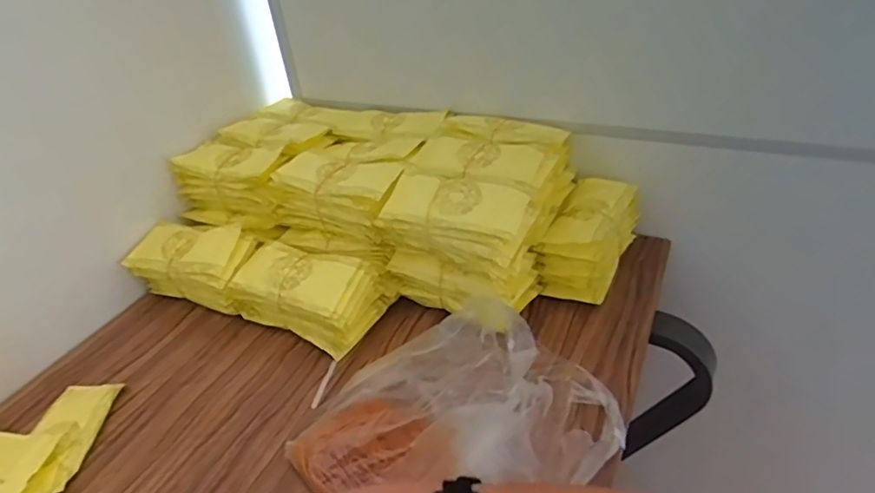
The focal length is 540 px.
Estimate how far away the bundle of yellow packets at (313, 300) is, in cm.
72.2
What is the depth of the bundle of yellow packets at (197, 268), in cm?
78.3
